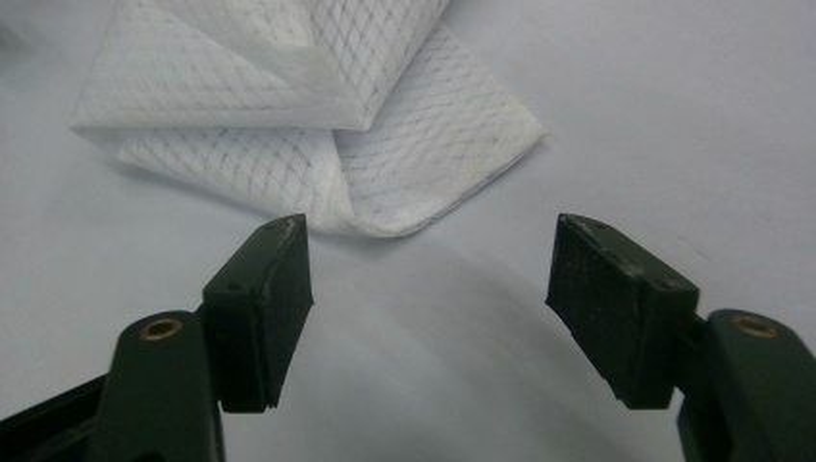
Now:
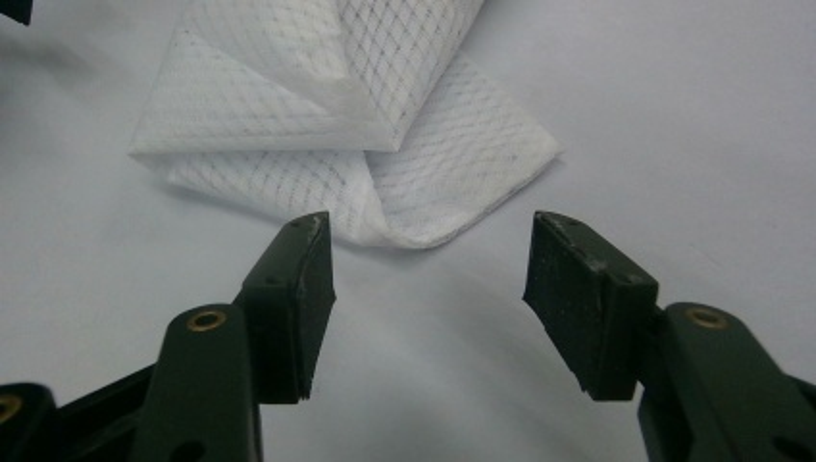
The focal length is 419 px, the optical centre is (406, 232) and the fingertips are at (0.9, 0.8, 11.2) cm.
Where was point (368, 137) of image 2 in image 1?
[335, 114]
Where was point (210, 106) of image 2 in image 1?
[159, 76]
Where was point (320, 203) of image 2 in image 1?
[281, 186]
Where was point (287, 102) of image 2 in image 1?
[245, 73]
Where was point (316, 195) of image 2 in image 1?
[278, 177]
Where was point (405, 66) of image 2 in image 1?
[378, 37]
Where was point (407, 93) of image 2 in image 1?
[380, 67]
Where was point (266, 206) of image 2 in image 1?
[223, 189]
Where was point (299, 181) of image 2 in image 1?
[259, 162]
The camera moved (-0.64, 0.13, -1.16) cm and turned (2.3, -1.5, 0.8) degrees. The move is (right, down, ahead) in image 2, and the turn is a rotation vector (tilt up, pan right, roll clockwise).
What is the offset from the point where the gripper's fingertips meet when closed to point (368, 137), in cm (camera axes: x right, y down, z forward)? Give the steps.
In image 1: (335, 114)
Lens distortion: small
With the camera's turn undone = (335, 114) rotated by (-2.3, 1.5, -0.8) degrees = (345, 133)
Parallax in x = 345 - 368 = -23 px
Pixels from centre = 345 - 406 = -61 px
Depth = (focal length * move right - pixels from centre * move ahead) / parallax = (419 * (-0.64) - (-61) * (-1.16)) / (-23) = (-268.16 - 70.76) / (-23) = -338.92 / (-23) = 14.7 cm
Right of the camera = (x - centre x) * depth / focal length = (368 - 406) * 14.7 / 419 = -1.3 cm
Down from the camera = (y - centre y) * depth / focal length = (137 - 232) * 14.7 / 419 = -3.3 cm
From the fingertips = (right, down, depth) - fingertips = (-1.3, -3.3, 14.7) - (0.9, 0.8, 11.2) = (-2.2, -4.1, 3.5) cm
Would closing now pinch that exact spot? no
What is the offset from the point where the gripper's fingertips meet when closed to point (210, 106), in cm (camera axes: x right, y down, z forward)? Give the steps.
In image 1: (159, 76)
Lens distortion: small
With the camera's turn undone = (159, 76) rotated by (-2.3, 1.5, -0.8) degrees = (175, 100)
Parallax in x = 175 - 210 = -35 px
Pixels from centre = 175 - 406 = -231 px
Depth = (focal length * move right - pixels from centre * move ahead) / parallax = (419 * (-0.64) - (-231) * (-1.16)) / (-35) = (-268.16 - 267.96) / (-35) = -536.12 / (-35) = 15.3 cm
Right of the camera = (x - centre x) * depth / focal length = (210 - 406) * 15.3 / 419 = -7.2 cm
Down from the camera = (y - centre y) * depth / focal length = (106 - 232) * 15.3 / 419 = -4.6 cm
From the fingertips = (right, down, depth) - fingertips = (-7.2, -4.6, 15.3) - (0.9, 0.8, 11.2) = (-8.1, -5.4, 4.1) cm
Would closing now pinch that exact spot? no
